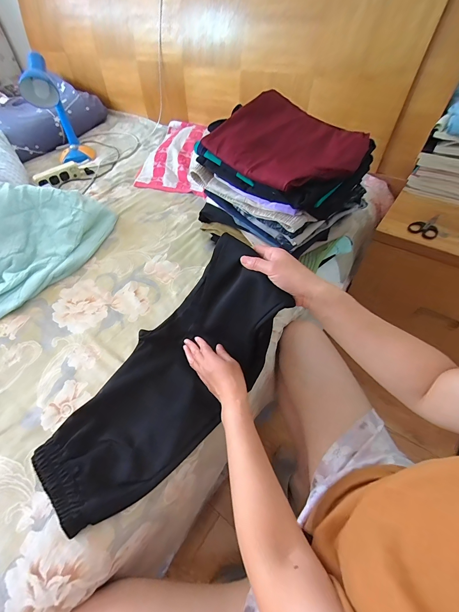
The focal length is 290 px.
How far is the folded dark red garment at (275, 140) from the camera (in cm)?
57.8
